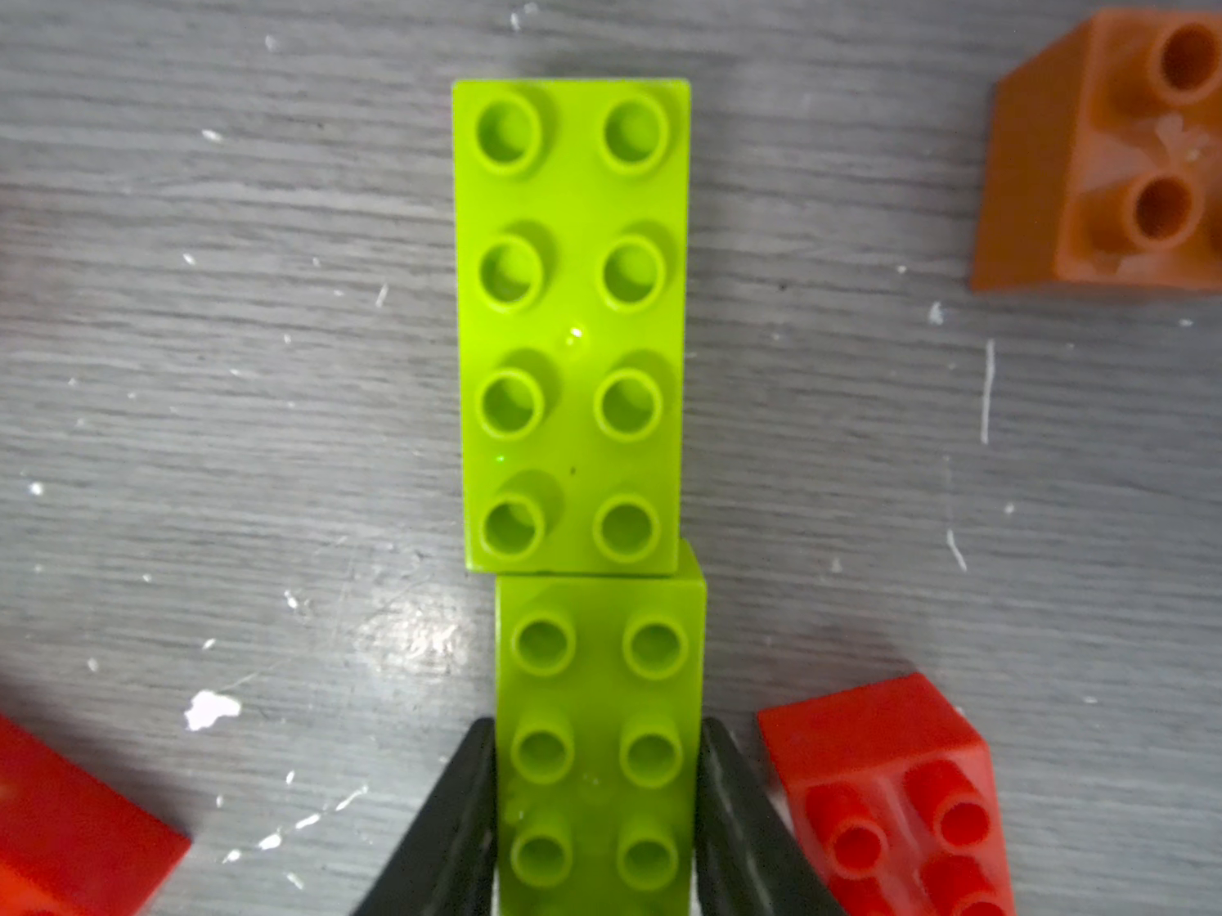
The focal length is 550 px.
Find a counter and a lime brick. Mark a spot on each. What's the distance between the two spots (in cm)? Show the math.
Counter: pixel (190, 444), depth ≈ 9.9 cm
Lime brick: pixel (596, 700), depth ≈ 7.9 cm
Offset across the image ≈ 8.1 cm
Depth offset = 9.9 − 7.9 = 2.0 cm
Total distance = √(offset across the image² + depth offset²) = √(8.1² + 2.0²) = 8.3 cm
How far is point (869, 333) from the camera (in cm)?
9.3
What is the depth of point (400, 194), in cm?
9.2
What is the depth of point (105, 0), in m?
0.09
